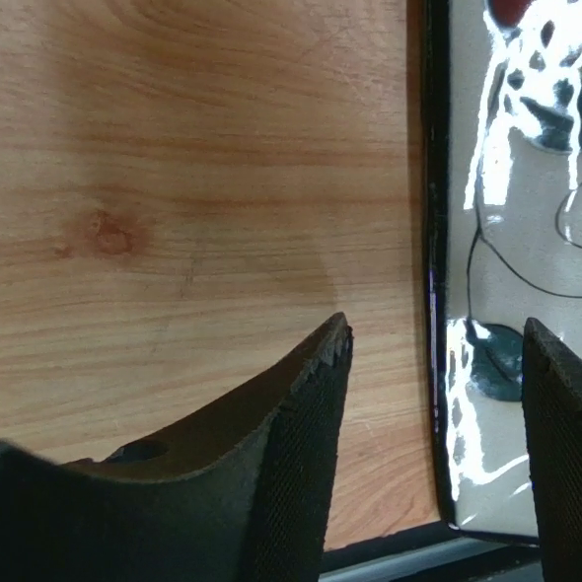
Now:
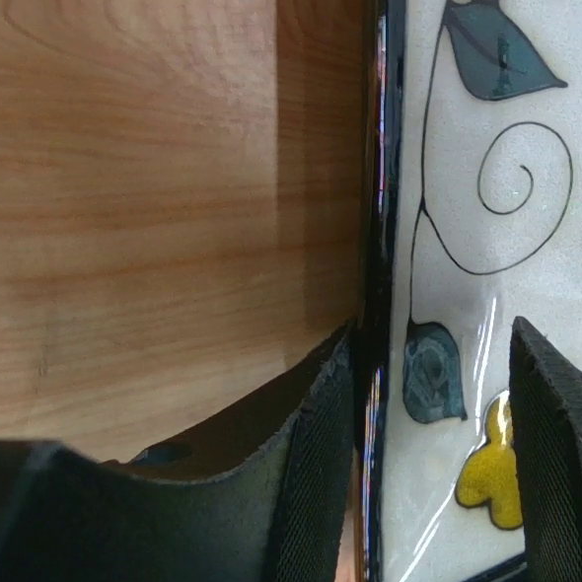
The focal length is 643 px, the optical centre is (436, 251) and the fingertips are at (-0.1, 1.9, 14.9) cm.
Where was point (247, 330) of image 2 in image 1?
[360, 269]
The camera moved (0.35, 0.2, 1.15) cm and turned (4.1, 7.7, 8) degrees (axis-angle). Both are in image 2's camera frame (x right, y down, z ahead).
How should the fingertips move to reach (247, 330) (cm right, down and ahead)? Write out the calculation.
In image 1: (360, 269)
Lens distortion: small
With the camera's turn undone = (360, 269) rotated by (-4.1, -7.7, -8) degrees = (277, 333)
Shift in x = 277 − 247 = 30 px
Pixels from centre = 277 − 436 = -159 px
Depth = (focal length × move right − pixels from centre × move ahead) / shift = (643 × 0.35 − (-159) × 1.15) / 30 = (225.05 − (-182.85)) / 30 = 407.9 / 30 = 13.6 cm
Right of the camera = (x − centre x) × depth / focal length = (247 − 436) × 13.6 / 643 = -4.0 cm
Down from the camera = (y − centre y) × depth / focal length = (330 − 251) × 13.6 / 643 = 1.7 cm
Offset = (right, down, depth) − fingertips = (-4.0, 1.7, 13.6) − (-0.1, 1.9, 14.9) = (-3.9, -0.2, -1.3) cm
Between the fingers? maybe
